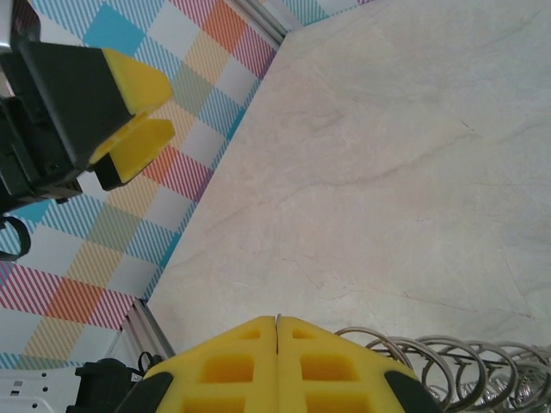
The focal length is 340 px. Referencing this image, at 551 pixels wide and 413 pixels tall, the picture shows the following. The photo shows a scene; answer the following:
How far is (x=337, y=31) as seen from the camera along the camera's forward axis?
63.9 cm

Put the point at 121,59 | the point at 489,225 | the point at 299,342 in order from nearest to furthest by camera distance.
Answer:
the point at 299,342 → the point at 121,59 → the point at 489,225

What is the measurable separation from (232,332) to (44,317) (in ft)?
2.57

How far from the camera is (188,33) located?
2.416 feet

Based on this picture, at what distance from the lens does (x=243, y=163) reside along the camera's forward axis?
681 mm

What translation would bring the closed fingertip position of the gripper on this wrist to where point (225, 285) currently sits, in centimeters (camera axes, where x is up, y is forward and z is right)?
(-9.1, 45.9, -7.5)

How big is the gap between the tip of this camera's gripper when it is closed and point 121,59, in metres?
0.15

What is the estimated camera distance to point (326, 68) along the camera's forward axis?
23.91 inches

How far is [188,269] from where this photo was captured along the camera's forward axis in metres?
0.66

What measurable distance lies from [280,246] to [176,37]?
1.735ft

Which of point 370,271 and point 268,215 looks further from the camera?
point 268,215

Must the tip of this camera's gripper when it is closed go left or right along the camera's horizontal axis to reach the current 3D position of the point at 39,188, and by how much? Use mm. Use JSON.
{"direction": "left", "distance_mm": 122}

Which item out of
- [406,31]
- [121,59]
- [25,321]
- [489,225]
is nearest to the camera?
[121,59]

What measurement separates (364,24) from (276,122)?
0.745ft

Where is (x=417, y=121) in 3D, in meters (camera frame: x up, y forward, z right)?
(0.104, 0.408, 0.178)

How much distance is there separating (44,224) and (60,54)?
614mm

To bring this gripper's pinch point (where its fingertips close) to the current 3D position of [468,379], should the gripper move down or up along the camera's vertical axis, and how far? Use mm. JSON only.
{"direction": "down", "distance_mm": 104}

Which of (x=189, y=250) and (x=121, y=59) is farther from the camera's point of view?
(x=189, y=250)

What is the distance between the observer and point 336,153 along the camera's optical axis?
0.49 metres

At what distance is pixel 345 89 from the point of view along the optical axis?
0.54 metres

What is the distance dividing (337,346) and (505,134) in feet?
1.13

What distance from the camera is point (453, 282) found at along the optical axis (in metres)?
0.30

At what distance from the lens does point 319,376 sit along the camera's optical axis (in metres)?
0.07

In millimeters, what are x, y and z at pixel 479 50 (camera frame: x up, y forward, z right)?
(182, 388, 241)

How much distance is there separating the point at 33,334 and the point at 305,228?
2.018ft

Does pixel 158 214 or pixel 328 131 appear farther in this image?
pixel 158 214

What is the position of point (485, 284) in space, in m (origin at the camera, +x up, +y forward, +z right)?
(-0.065, 0.283, 0.181)
